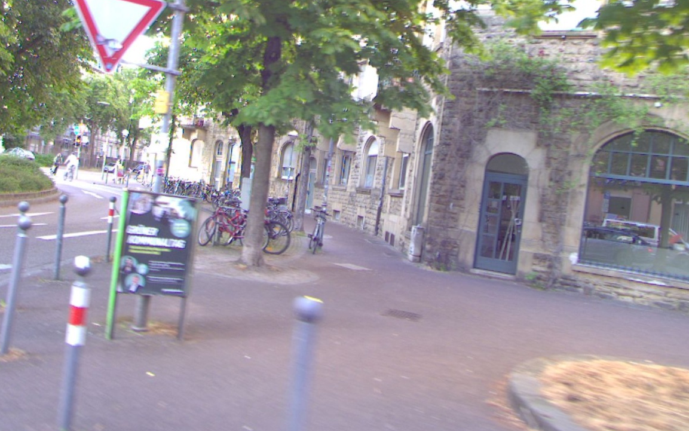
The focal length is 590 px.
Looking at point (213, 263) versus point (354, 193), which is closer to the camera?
point (213, 263)

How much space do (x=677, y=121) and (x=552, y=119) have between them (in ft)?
7.65

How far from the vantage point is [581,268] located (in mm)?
12405

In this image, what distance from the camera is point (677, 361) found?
7.17 meters

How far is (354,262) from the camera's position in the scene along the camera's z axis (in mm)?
13228

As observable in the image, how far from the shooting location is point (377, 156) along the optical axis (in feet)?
77.5

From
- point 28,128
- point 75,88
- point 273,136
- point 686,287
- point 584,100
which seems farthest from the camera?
point 75,88

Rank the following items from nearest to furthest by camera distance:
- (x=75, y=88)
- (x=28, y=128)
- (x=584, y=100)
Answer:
(x=584, y=100) < (x=28, y=128) < (x=75, y=88)

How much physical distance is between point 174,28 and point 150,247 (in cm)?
194

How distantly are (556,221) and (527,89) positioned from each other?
282cm

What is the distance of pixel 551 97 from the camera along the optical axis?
1274cm

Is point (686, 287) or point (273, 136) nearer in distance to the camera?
point (273, 136)

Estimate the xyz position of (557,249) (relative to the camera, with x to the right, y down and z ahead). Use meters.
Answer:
(4.50, 0.69, 12.62)

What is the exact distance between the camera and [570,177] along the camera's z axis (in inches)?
494

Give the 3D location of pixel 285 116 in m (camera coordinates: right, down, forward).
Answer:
(-0.75, -1.20, 7.38)

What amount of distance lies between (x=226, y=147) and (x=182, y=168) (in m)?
5.19

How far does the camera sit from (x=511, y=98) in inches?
515

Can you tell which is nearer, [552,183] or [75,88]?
[552,183]

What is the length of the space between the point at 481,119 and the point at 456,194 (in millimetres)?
1714

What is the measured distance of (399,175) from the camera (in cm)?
1995

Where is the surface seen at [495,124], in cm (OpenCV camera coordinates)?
(319, -186, 1251)

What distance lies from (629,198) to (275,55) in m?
11.7

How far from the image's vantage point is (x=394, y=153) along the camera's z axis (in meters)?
20.0
